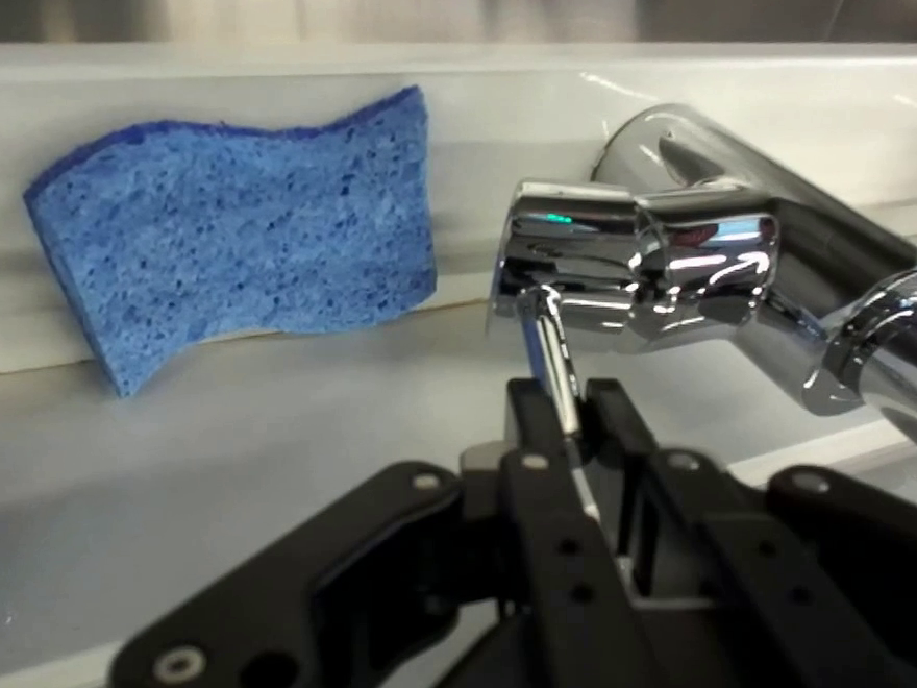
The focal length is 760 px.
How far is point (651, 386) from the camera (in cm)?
26.4
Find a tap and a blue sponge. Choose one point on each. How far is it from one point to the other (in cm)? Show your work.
Tap: at (688, 250), depth ≈ 21.1 cm
Blue sponge: at (224, 229), depth ≈ 21.0 cm
Difference in the image plane ≈ 12.8 cm
Depth difference = 21.1 − 21.0 = 0.1 cm
Total distance = √(difference in the image plane² + depth difference²) = √(12.8² + 0.1²) = 12.8 cm
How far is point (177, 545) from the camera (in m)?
0.193
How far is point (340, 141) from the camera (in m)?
0.215
